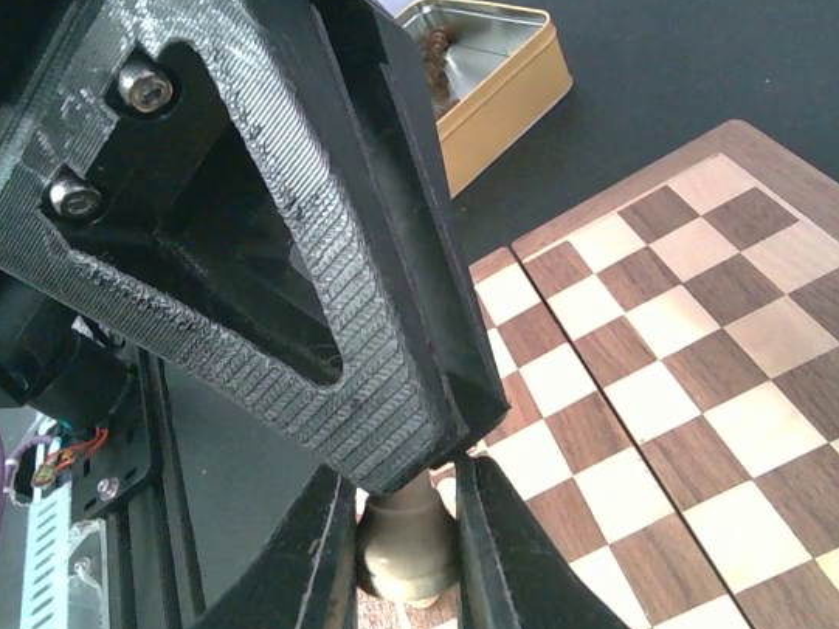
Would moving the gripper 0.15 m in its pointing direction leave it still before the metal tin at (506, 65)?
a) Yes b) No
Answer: a) Yes
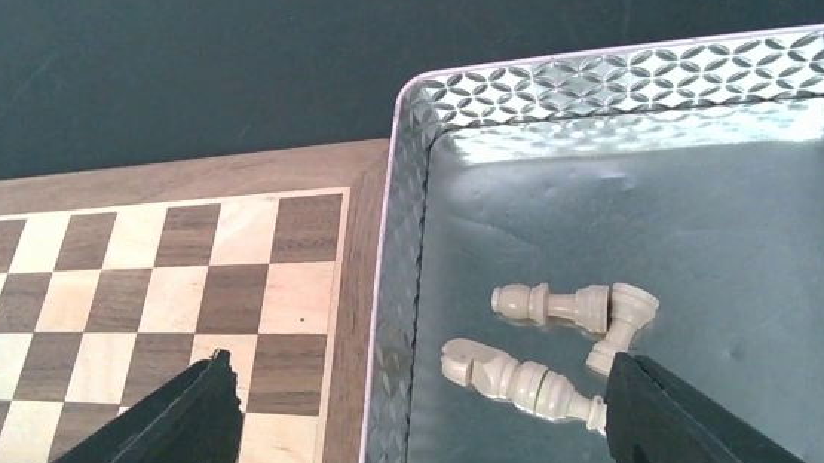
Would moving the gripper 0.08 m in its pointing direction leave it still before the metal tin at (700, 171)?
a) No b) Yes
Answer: b) Yes
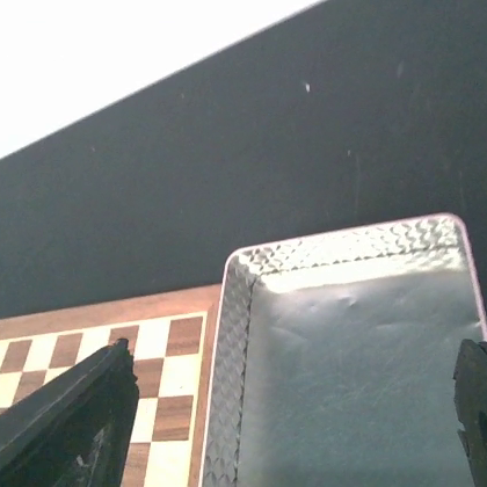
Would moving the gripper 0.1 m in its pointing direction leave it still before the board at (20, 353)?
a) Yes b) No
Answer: a) Yes
